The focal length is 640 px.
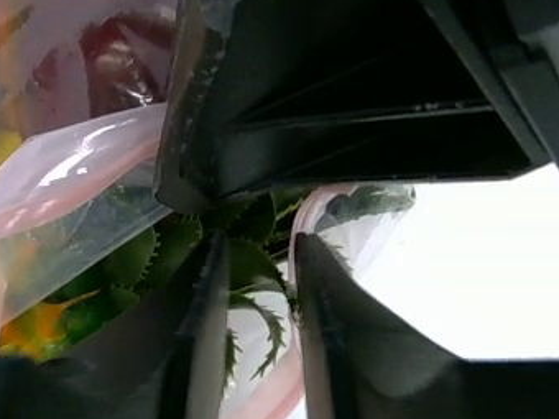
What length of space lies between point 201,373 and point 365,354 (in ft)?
0.072

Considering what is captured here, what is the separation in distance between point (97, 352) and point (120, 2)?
0.350 feet

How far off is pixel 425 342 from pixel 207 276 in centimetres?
4.2

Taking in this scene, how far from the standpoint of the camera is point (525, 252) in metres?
0.285

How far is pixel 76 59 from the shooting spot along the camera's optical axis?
0.158 metres

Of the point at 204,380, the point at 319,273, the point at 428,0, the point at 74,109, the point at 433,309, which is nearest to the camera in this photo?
the point at 428,0

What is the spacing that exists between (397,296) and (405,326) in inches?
7.58

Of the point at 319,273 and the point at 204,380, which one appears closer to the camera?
the point at 204,380

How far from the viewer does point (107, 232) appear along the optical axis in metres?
0.144

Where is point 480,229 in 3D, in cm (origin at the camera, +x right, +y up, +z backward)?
(9.0, -0.9, -28.8)

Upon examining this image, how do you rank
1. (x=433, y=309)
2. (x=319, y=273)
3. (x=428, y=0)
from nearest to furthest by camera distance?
(x=428, y=0), (x=319, y=273), (x=433, y=309)

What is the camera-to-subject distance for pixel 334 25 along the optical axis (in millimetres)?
92

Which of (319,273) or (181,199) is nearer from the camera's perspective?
(319,273)

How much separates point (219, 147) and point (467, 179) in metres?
0.046

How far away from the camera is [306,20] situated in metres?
0.091

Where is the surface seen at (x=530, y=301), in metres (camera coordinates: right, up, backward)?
(0.108, -0.040, -0.280)

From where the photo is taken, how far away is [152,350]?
82 millimetres

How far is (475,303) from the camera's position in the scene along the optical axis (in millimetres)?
281

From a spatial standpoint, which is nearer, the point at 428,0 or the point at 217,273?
the point at 428,0

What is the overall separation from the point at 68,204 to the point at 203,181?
0.027 metres

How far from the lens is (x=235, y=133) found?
118mm

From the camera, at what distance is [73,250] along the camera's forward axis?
5.51 inches

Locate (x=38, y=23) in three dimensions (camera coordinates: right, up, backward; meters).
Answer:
(-0.064, 0.049, -0.166)
